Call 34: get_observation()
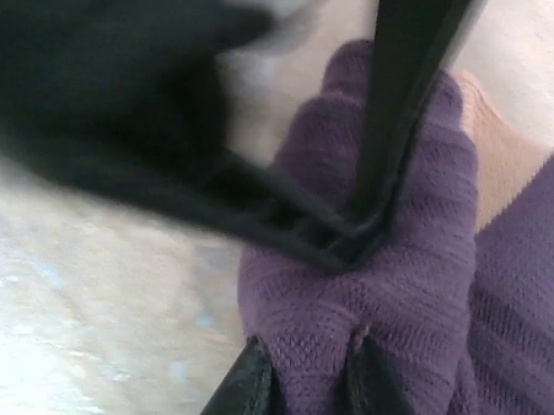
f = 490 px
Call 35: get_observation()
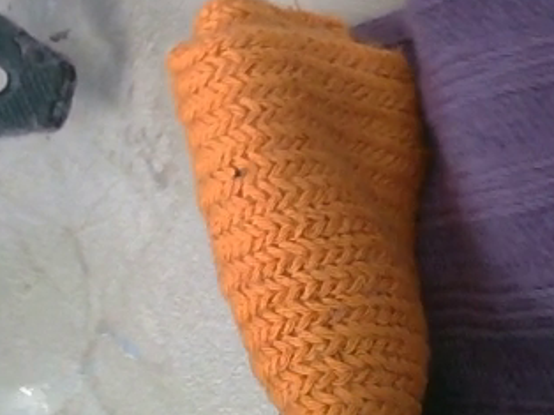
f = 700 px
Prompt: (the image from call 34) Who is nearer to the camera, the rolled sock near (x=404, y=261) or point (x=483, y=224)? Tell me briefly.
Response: The rolled sock near (x=404, y=261), by the look of it.

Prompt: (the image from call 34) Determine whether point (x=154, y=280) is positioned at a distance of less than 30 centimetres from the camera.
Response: Yes

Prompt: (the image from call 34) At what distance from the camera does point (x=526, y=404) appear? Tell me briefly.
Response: 10.7 centimetres or so.

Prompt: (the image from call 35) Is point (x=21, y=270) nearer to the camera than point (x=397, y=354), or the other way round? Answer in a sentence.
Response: Point (x=397, y=354) is nearer.

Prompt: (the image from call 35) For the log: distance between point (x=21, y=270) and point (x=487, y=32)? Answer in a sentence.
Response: I get 16.9 centimetres.

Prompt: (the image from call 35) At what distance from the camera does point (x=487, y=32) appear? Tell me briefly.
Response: Depth: 9.1 centimetres.

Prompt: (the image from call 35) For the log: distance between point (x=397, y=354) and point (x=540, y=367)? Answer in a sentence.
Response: That's roughly 2.1 centimetres.

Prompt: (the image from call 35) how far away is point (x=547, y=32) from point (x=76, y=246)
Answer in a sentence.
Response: It comes to 13.9 centimetres.

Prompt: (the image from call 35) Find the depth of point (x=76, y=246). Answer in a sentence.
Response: I'd say 18.9 centimetres.

